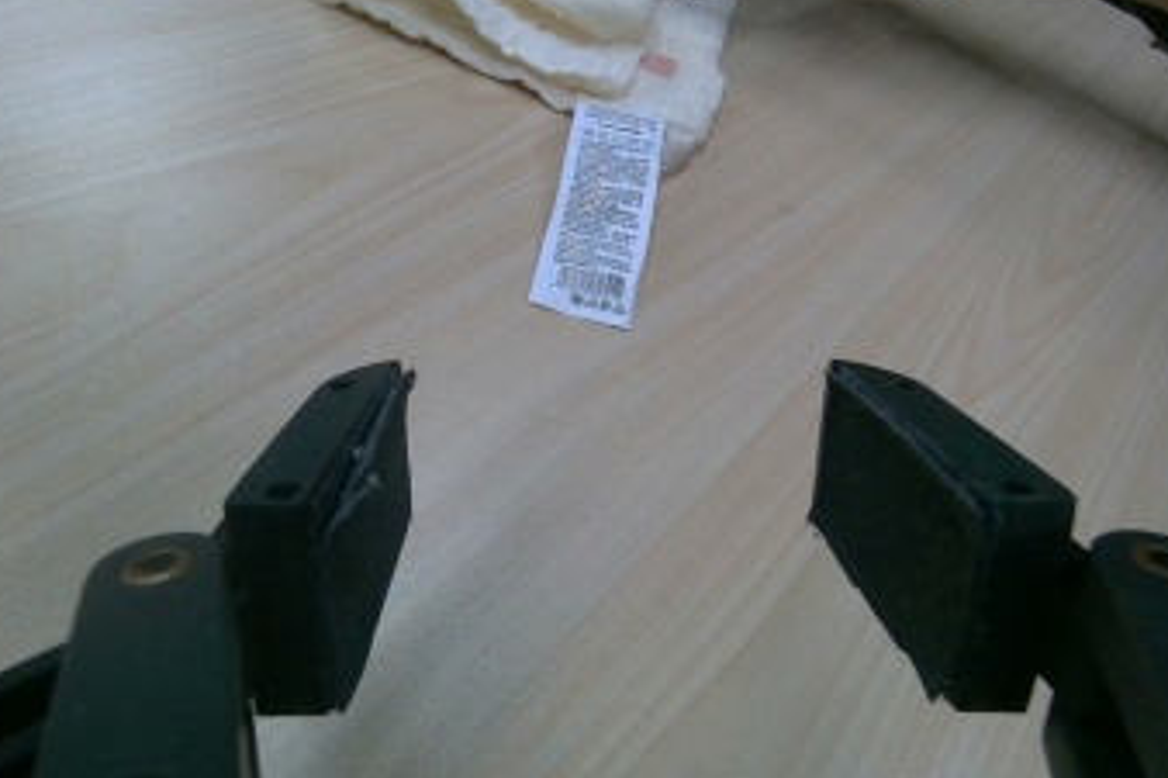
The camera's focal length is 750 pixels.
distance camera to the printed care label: 22 centimeters
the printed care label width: 3 centimeters
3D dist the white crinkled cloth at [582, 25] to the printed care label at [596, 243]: 11 centimeters
